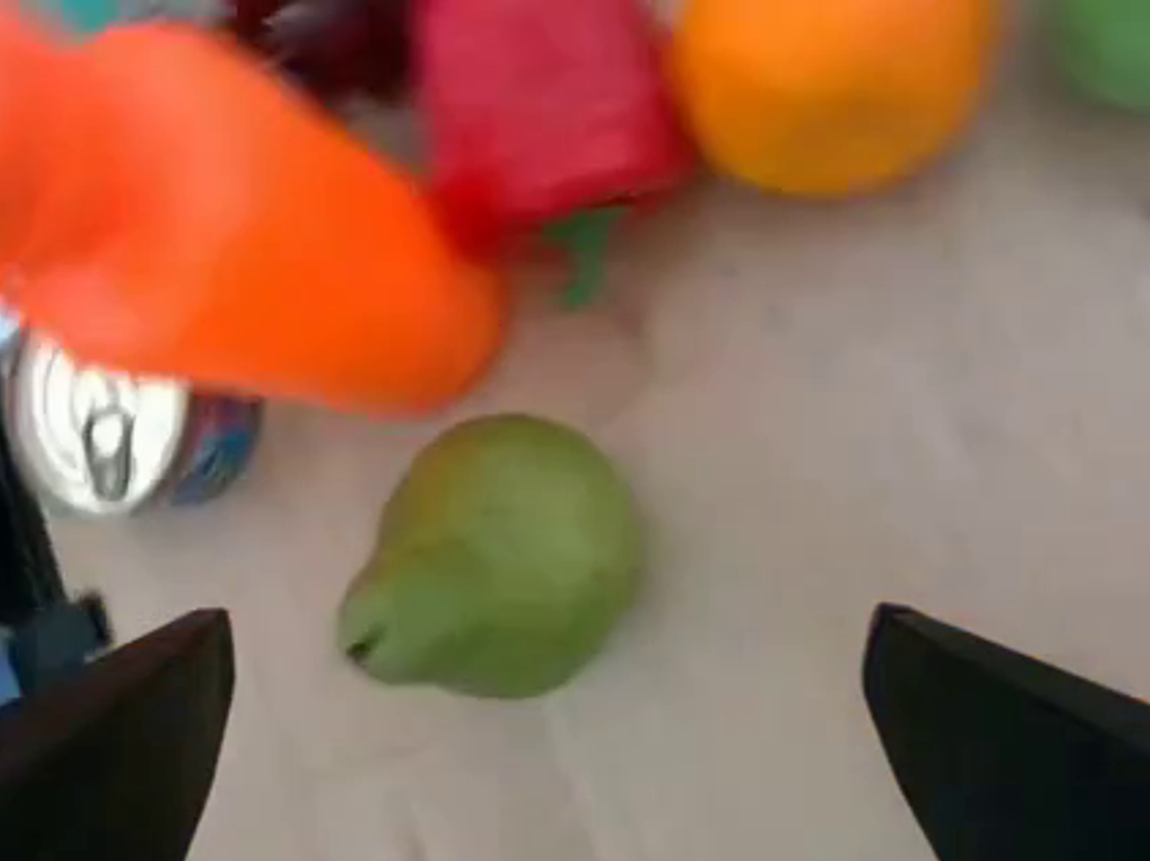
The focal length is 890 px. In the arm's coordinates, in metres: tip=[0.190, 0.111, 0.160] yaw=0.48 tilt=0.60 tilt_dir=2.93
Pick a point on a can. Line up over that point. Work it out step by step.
Can: pixel (102, 434)
Spot straight below the gripper: (758, 570)
Gap right in the image ~ -0.204 m
Gap up in the image ~ 0.041 m
Image right, in the arm's axes = (cos(yaw), sin(yaw)) = (cos(0.48), sin(0.48)) = (0.887, 0.462)
Image up, in the arm's axes = (-sin(yaw), cos(yaw)) = (-0.462, 0.887)
Move = gap right * image right + gap up * image up = -0.204 * (0.887, 0.462) + 0.041 * (-0.462, 0.887) = (-0.200, -0.058) m
Goal = tip + move = (0.190, 0.111) + (-0.200, -0.058) = (-0.010, 0.053) m
Distance to move = sqrt((-0.200)**2 + (-0.058)**2) = 0.208 m
Lined up before the move (within 0.02 m)? 0.208 >= 0.02, so no
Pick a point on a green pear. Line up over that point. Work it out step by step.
Green pear: pixel (497, 554)
Spot straight below the gripper: (758, 570)
Gap right in the image ~ -0.049 m
Gap up in the image ~ 0.006 m
Image right, in the arm's axes = (cos(yaw), sin(yaw)) = (cos(0.48), sin(0.48)) = (0.887, 0.462)
Image up, in the arm's axes = (-sin(yaw), cos(yaw)) = (-0.462, 0.887)
Move = gap right * image right + gap up * image up = -0.049 * (0.887, 0.462) + 0.006 * (-0.462, 0.887) = (-0.046, -0.017) m
Goal = tip + move = (0.190, 0.111) + (-0.046, -0.017) = (0.144, 0.094) m
Distance to move = sqrt((-0.046)**2 + (-0.017)**2) = 0.049 m
Lined up before the move (within 0.02 m)? 0.049 >= 0.02, so no
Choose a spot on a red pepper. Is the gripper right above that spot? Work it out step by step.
Red pepper: pixel (535, 99)
Spot straight below the gripper: (758, 570)
Gap right in the image ~ -0.038 m
Gap up in the image ~ 0.110 m
Image right, in the arm's axes = (cos(yaw), sin(yaw)) = (cos(0.48), sin(0.48)) = (0.887, 0.462)
Image up, in the arm's axes = (-sin(yaw), cos(yaw)) = (-0.462, 0.887)
Move = gap right * image right + gap up * image up = -0.038 * (0.887, 0.462) + 0.110 * (-0.462, 0.887) = (-0.085, 0.080) m
Goal = tip + move = (0.190, 0.111) + (-0.085, 0.080) = (0.105, 0.191) m
Distance to move = sqrt((-0.085)**2 + 0.080**2) = 0.117 m
Lined up (within 0.02 m)? 0.117 >= 0.02, so no
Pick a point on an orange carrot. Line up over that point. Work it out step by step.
Orange carrot: pixel (129, 222)
Spot straight below the gripper: (758, 570)
Gap right in the image ~ -0.085 m
Gap up in the image ~ 0.068 m
Image right, in the arm's axes = (cos(yaw), sin(yaw)) = (cos(0.48), sin(0.48)) = (0.887, 0.462)
Image up, in the arm's axes = (-sin(yaw), cos(yaw)) = (-0.462, 0.887)
Move = gap right * image right + gap up * image up = -0.085 * (0.887, 0.462) + 0.068 * (-0.462, 0.887) = (-0.107, 0.021) m
Goal = tip + move = (0.190, 0.111) + (-0.107, 0.021) = (0.083, 0.132) m
Distance to move = sqrt((-0.107)**2 + 0.021**2) = 0.109 m
Lined up before the move (within 0.02 m)? 0.109 >= 0.02, so no
